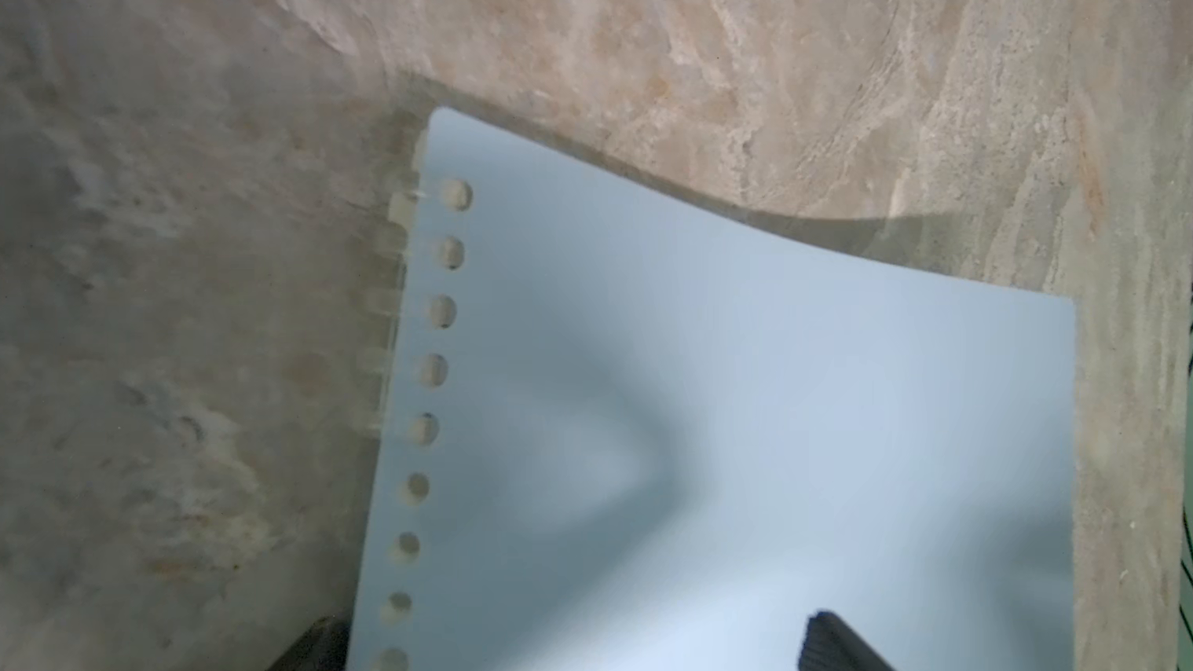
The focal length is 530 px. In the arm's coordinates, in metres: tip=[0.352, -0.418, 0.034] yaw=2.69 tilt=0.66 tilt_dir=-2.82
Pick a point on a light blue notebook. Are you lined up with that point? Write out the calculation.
Light blue notebook: pixel (726, 464)
Where the gripper would land, going straight down: (533, 586)
Gap right in the image ≈ 0.051 m
Gap up in the image ≈ 0.018 m
Image right, in the arm's axes = (cos(yaw), sin(yaw)) = (cos(2.69), sin(2.69)) = (-0.900, 0.436)
Image up, in the arm's axes = (-sin(yaw), cos(yaw)) = (-0.436, -0.900)
Move = gap right × image right + gap up × image up = 0.051 × (-0.900, 0.436) + 0.018 × (-0.436, -0.900) = (-0.054, 0.006) m
Target = tip + move = (0.352, -0.418) + (-0.054, 0.006) = (0.298, -0.412) m
Distance to move = √((-0.054)² + 0.006²) = 0.054 m
Lined up (within 0.02 m)? 0.054 ≥ 0.02, so no
